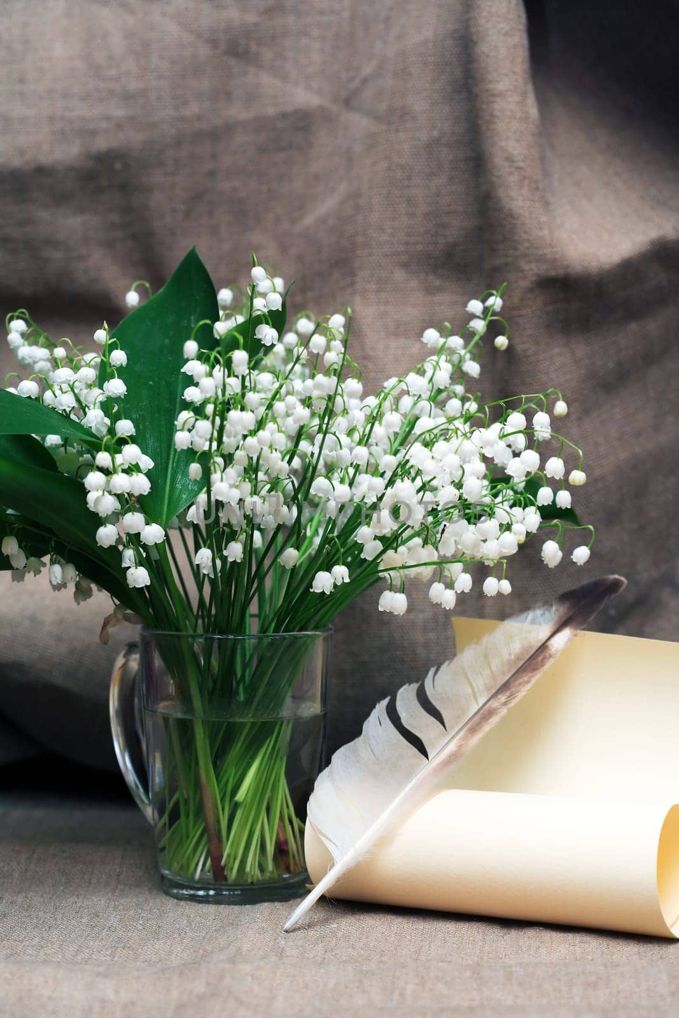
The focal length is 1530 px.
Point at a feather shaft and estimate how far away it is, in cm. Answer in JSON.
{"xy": [463, 732], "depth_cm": 59.0}
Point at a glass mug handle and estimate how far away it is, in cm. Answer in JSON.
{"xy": [127, 723], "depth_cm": 62.6}
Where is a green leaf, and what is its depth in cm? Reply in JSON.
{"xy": [165, 379], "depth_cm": 56.8}
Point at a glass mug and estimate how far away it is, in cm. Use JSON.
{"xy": [224, 756], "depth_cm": 57.8}
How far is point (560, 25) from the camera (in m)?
0.744
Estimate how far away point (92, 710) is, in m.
0.709
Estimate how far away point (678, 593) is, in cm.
72.2
